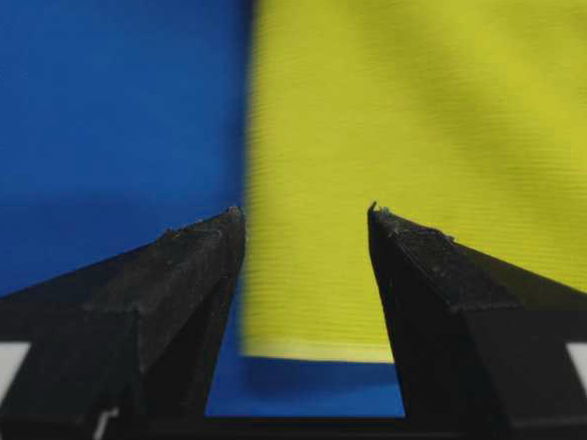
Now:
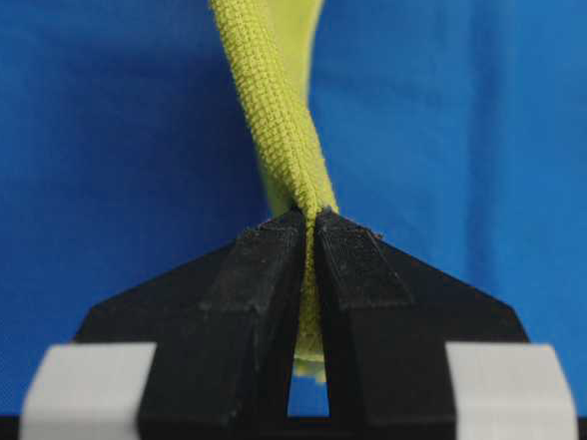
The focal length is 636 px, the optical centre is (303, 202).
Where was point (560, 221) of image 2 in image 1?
out of view
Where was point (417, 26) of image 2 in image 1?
out of view
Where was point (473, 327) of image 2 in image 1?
on the gripper
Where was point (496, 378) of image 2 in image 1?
on the gripper
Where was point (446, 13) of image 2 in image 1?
out of view
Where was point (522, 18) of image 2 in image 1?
out of view
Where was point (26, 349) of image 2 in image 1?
out of view
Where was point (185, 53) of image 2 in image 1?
out of view
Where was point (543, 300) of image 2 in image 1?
out of view
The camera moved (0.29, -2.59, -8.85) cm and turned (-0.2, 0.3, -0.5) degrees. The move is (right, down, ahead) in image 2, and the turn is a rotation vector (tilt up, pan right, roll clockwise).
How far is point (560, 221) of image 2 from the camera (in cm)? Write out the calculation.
Same point in image 1: out of view, so can't triangulate
Depth: about 32.4 cm
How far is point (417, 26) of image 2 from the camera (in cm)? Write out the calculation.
Same point in image 1: out of view, so can't triangulate
Depth: about 33.2 cm
